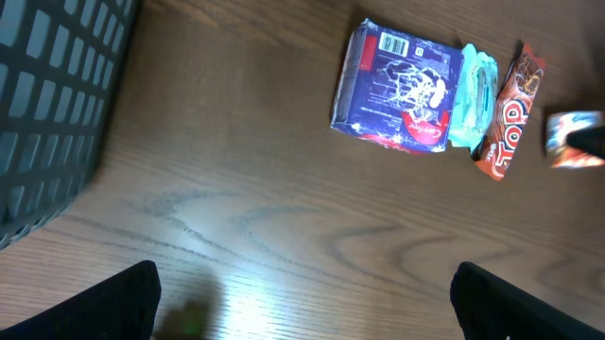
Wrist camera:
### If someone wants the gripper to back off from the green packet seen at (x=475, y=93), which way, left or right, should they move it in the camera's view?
left

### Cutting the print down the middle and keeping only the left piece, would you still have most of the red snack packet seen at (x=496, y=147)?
no

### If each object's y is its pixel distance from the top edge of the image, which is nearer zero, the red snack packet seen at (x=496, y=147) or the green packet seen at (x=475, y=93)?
the green packet

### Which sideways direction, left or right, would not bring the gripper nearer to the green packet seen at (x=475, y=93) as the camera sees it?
left

